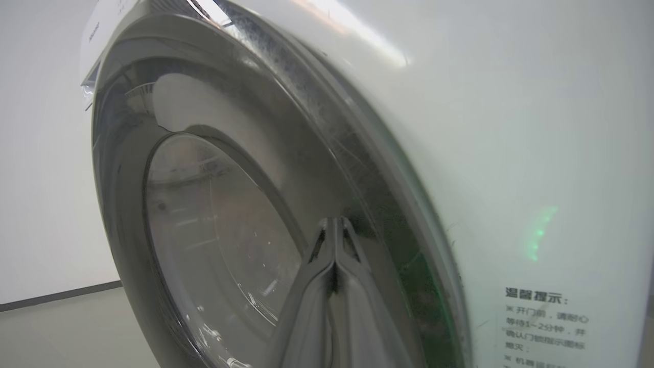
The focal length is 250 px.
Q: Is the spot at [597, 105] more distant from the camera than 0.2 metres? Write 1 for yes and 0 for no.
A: 0
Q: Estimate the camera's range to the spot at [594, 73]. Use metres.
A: 0.078 metres
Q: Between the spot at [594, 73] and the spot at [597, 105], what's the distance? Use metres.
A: 0.011 metres
